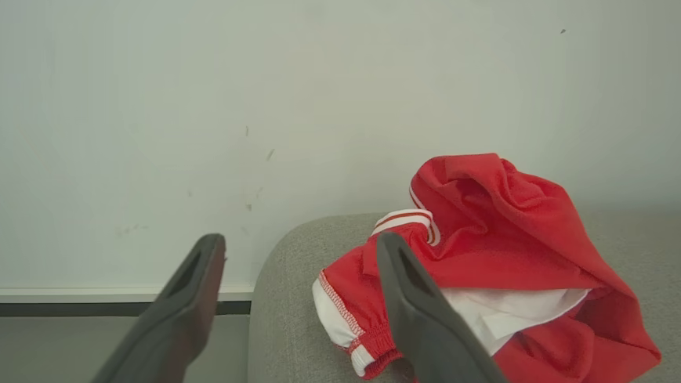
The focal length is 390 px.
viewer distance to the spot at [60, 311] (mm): 640
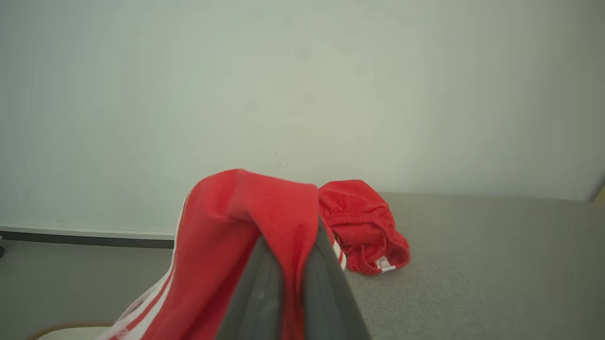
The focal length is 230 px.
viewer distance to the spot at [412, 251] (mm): 384
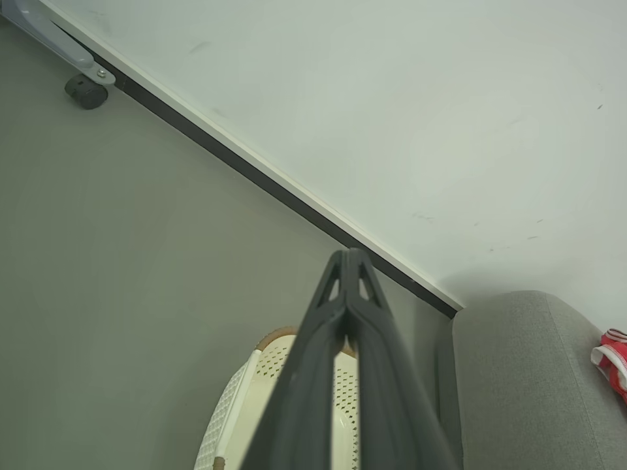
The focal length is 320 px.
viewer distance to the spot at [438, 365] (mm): 716
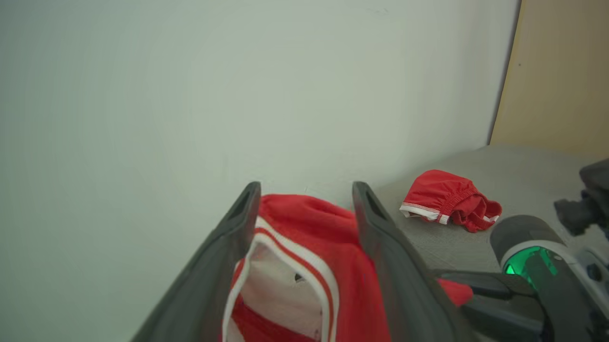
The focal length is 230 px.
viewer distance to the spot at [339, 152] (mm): 731
